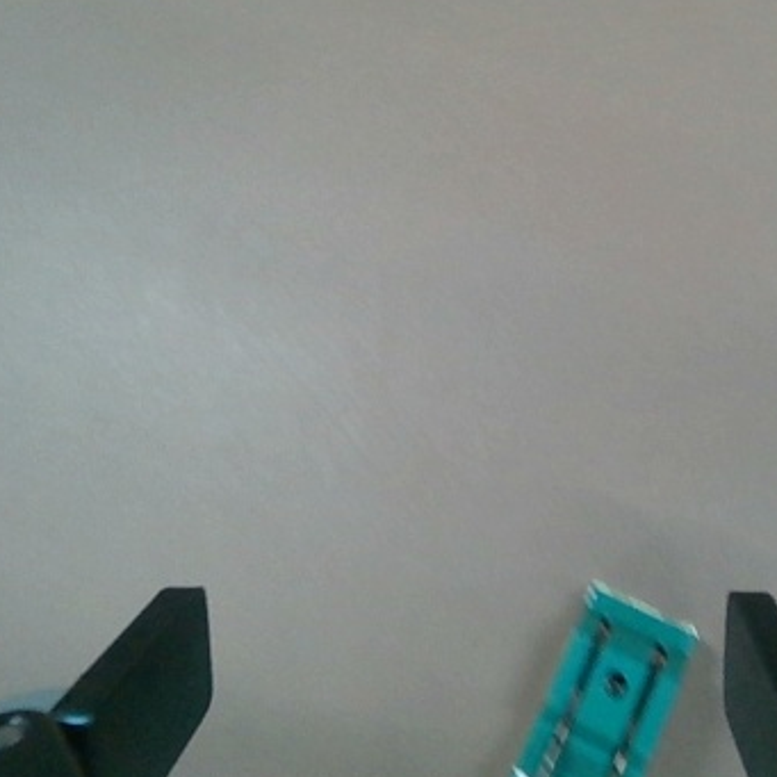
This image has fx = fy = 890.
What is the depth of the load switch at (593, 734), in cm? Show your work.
Real size ≈ 4.0 cm
Edges: (540, 712), (647, 756)
Size in pixels = √((647 − 540)² + (756 − 712)²) = 116 px
Distance = focal length × real size / size in pixels = 890 × 4.0 / 116 = 30.7 cm
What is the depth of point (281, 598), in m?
0.377
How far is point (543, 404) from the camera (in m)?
0.398
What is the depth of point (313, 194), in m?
0.450
